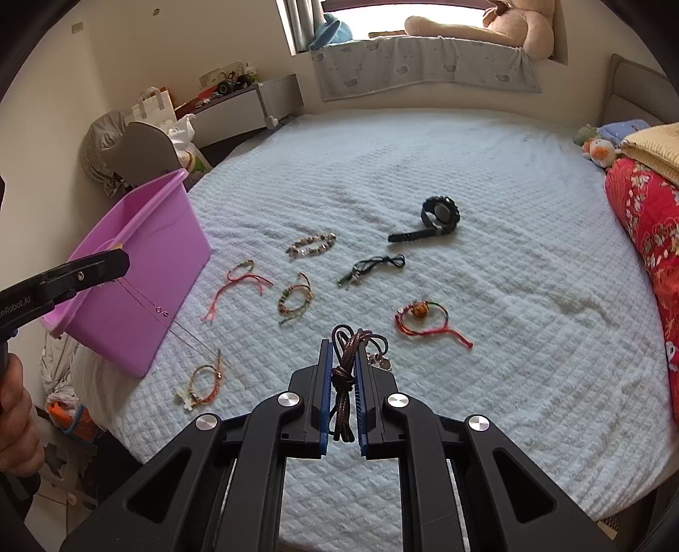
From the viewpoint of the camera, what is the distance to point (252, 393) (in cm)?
28.8

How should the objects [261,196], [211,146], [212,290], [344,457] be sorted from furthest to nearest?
1. [211,146]
2. [261,196]
3. [212,290]
4. [344,457]

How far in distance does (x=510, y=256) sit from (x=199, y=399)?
1.648 feet

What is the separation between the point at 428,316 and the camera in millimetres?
314

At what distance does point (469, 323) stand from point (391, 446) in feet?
0.894

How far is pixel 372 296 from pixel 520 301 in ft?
0.695

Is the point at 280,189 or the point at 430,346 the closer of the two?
the point at 430,346

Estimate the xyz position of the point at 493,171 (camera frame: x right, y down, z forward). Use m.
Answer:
(0.382, -0.297, 0.526)

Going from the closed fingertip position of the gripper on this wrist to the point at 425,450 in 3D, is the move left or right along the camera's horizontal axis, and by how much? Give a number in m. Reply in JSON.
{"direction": "right", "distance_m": 0.021}

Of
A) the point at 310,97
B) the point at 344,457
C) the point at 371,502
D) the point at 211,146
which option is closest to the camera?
the point at 371,502

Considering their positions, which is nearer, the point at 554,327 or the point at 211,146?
the point at 554,327

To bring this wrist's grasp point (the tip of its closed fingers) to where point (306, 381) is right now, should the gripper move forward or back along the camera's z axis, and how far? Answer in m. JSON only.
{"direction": "back", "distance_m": 0.036}

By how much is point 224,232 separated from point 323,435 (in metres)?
0.552

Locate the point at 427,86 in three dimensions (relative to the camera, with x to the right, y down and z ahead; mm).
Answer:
(421, -997, 938)

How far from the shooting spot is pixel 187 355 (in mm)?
335

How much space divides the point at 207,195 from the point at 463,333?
0.765 metres

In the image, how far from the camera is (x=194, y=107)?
0.874 metres

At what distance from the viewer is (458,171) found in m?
0.542

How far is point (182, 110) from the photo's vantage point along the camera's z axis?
0.882 meters

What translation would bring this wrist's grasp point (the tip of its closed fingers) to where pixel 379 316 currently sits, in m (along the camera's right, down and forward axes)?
(0.048, -0.003, 0.200)

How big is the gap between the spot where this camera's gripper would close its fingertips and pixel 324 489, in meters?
0.183

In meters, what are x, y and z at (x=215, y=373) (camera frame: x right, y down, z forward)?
(-0.172, 0.113, 0.315)

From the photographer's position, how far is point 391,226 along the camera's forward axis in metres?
0.432

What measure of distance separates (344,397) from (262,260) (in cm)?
37.9

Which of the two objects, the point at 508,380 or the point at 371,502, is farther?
the point at 508,380

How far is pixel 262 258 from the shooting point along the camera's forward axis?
0.447 metres

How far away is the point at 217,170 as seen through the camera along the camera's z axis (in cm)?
81.3
